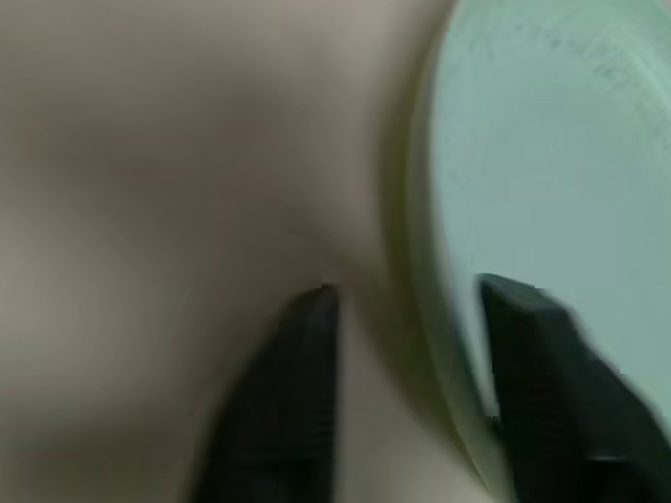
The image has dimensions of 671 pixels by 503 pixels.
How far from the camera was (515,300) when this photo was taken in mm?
84

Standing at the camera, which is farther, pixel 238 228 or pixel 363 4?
pixel 363 4

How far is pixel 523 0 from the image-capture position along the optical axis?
0.163 meters

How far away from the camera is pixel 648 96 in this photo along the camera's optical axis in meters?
0.203

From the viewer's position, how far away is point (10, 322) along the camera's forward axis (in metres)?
0.084

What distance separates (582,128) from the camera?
178 mm

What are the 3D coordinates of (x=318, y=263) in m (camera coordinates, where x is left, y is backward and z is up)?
(0.004, -0.114, -0.003)

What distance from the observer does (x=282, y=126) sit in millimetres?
120

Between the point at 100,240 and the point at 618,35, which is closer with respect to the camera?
the point at 100,240

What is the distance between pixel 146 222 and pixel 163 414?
3.5cm

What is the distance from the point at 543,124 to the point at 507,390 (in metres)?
0.110

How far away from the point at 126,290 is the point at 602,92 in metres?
0.175

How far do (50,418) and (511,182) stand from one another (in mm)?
123

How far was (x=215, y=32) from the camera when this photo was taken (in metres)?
0.117

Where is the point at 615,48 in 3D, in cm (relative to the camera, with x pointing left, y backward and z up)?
(-10.5, -19.3, 7.6)

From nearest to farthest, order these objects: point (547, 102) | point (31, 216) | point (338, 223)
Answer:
point (31, 216) < point (338, 223) < point (547, 102)

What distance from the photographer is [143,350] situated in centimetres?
9.3

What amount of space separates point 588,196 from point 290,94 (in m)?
0.109

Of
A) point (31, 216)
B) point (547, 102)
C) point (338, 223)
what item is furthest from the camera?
point (547, 102)

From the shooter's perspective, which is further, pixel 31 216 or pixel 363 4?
pixel 363 4

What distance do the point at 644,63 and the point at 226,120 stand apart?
176 millimetres

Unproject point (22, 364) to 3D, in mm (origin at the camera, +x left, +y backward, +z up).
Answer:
(49, -83, -18)

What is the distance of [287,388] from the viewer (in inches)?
2.66
